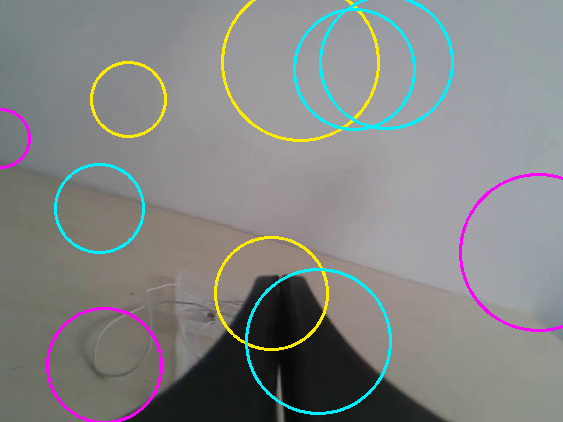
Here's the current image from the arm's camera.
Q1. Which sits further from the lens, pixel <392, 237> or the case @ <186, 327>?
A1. I think pixel <392, 237>.

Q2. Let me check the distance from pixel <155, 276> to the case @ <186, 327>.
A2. They're about 8.7 centimeters apart.

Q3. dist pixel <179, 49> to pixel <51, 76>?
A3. ~16.0 centimeters

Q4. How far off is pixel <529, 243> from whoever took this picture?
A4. Pixel <529, 243> sits about 93.9 centimeters away.

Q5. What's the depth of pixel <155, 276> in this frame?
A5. It's about 51.8 centimeters away.

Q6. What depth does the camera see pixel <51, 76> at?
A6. 54.5 centimeters.

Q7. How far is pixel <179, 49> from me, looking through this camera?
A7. Estimated at 56.5 centimeters.

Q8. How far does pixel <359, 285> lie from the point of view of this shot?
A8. Looks like 74.1 centimeters.

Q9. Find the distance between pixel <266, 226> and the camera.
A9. Maybe 74.0 centimeters.

